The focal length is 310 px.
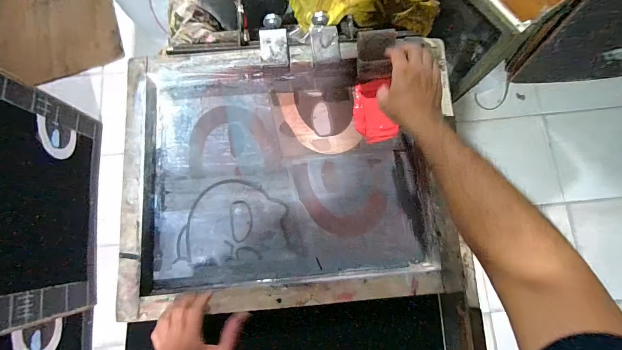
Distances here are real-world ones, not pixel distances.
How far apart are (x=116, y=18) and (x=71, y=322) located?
4.526 ft

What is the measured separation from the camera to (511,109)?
4.615 ft

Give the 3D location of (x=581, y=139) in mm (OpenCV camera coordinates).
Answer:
(1176, -156, 1349)

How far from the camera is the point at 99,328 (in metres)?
1.27

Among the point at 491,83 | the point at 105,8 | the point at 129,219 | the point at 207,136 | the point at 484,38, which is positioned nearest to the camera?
the point at 129,219

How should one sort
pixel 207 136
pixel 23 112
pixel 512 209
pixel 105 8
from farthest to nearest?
1. pixel 105 8
2. pixel 23 112
3. pixel 207 136
4. pixel 512 209

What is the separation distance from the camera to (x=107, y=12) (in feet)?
5.17

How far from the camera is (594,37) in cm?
123.3

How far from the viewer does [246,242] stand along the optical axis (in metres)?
0.57

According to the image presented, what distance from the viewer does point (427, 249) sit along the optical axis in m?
0.56

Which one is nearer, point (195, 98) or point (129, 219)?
point (129, 219)

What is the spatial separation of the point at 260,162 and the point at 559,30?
1.26 m

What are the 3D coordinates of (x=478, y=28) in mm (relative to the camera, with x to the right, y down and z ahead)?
(686, -600, 1271)

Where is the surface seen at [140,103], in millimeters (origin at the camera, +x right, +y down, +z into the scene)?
(-320, -135, 583)

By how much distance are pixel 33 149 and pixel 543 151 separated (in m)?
2.04

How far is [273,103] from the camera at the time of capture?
0.62m

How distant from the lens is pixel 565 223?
1.26 meters

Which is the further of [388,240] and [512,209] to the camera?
[388,240]

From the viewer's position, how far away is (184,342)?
42.4 centimetres

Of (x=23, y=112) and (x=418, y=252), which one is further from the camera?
(x=23, y=112)

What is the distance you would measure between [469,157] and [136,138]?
544 mm

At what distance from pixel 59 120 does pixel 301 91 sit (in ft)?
3.62

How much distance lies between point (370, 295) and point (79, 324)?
1.26 meters
